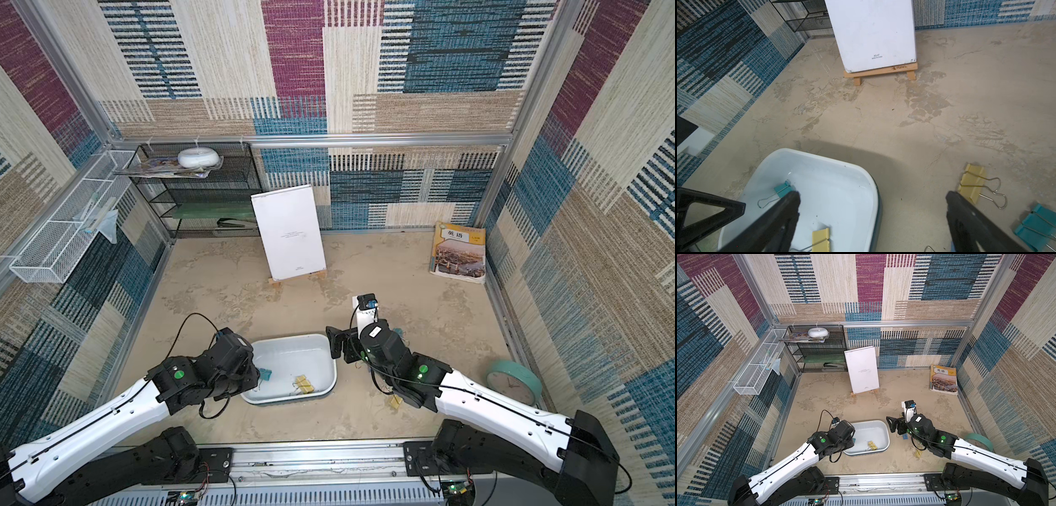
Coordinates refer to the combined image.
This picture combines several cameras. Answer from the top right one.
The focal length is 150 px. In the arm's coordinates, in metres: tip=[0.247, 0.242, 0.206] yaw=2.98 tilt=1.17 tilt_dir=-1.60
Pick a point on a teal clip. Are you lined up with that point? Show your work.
Teal clip: at (1038, 225)
Where the gripper would land if lowered vertically: (909, 231)
Offset right in the image ≈ 0.163 m
Offset up in the image ≈ 0.003 m
Image right, in the arm's axes = (cos(yaw), sin(yaw)) = (cos(2.98), sin(2.98)) = (-0.987, 0.161)
Image up, in the arm's axes = (-sin(yaw), cos(yaw)) = (-0.161, -0.987)
Move = offset right × image right + offset up × image up = 0.163 × (-0.987, 0.161) + 0.003 × (-0.161, -0.987) = (-0.161, 0.023) m
Target = tip + move = (0.247, 0.242) + (-0.161, 0.023) = (0.086, 0.265) m
Length of the move = √((-0.161)² + 0.023²) = 0.163 m
Lined up (within 0.02 m)? 0.163 ≥ 0.02, so no
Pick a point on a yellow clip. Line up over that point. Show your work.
Yellow clip: at (972, 185)
Where the gripper would land if lowered vertically: (909, 231)
Offset right in the image ≈ 0.101 m
Offset up in the image ≈ 0.050 m
Image right, in the arm's axes = (cos(yaw), sin(yaw)) = (cos(2.98), sin(2.98)) = (-0.987, 0.161)
Image up, in the arm's axes = (-sin(yaw), cos(yaw)) = (-0.161, -0.987)
Move = offset right × image right + offset up × image up = 0.101 × (-0.987, 0.161) + 0.050 × (-0.161, -0.987) = (-0.108, -0.033) m
Target = tip + move = (0.247, 0.242) + (-0.108, -0.033) = (0.139, 0.209) m
Length of the move = √((-0.108)² + (-0.033)²) = 0.113 m
Lined up before the move (within 0.02 m)? 0.113 ≥ 0.02, so no
